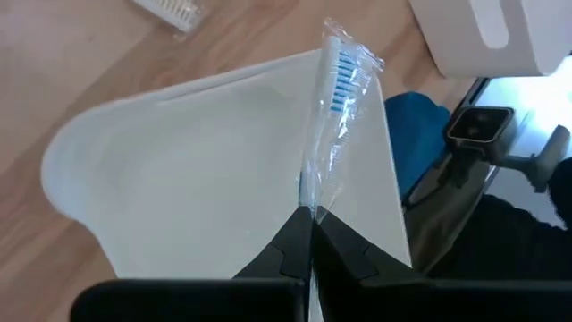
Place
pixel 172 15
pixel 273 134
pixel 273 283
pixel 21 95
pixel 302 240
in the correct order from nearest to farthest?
1. pixel 273 283
2. pixel 302 240
3. pixel 21 95
4. pixel 172 15
5. pixel 273 134

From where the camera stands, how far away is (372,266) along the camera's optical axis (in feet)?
0.207

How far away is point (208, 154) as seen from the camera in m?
0.184

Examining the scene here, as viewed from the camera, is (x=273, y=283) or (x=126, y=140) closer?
(x=273, y=283)

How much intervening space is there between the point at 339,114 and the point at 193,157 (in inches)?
4.00

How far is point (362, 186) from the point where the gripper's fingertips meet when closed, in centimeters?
6.0

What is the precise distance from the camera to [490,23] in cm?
21.0

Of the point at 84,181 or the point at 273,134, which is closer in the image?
the point at 84,181

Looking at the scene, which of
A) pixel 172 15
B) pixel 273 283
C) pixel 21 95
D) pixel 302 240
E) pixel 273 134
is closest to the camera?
pixel 273 283

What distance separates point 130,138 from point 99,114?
19 millimetres

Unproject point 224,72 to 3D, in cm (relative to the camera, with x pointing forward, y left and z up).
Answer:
(18.7, 4.1, 5.9)

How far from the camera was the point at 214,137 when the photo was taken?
0.184 meters

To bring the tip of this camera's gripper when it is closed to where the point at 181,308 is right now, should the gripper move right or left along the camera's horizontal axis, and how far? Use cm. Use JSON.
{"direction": "left", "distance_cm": 2.3}

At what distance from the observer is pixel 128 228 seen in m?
0.168

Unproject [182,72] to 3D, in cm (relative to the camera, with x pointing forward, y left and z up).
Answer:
(17.5, 6.4, 5.5)

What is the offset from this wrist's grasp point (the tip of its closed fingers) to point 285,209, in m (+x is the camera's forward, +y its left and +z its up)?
(0.105, 0.012, -0.015)

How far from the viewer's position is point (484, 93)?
32.2 centimetres

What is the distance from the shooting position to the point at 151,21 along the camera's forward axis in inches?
6.39

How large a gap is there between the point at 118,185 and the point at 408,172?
206 mm

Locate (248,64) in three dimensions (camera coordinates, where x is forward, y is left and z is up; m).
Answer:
(0.194, 0.027, 0.066)

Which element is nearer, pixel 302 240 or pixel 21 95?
pixel 302 240

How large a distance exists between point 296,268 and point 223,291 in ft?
0.098

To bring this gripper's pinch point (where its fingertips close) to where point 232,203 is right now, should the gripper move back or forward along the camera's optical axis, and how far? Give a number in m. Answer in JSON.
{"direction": "forward", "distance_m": 0.086}

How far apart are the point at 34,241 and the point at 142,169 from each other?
6.3 cm

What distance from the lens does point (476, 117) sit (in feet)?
0.865

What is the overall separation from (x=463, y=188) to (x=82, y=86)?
12.35 inches

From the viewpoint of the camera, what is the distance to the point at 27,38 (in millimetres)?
138
